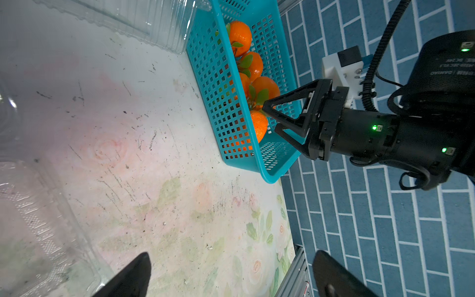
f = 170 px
**Find the gripper displacement, left-right and up-down in the camera view, that aligns it with the basket at pixel [213, 77].**
left: 1.2 inches, up: 3.0 inches

**What forward advance puts the fingertips level with the basket at pixel [213, 77]?**
9.0 inches

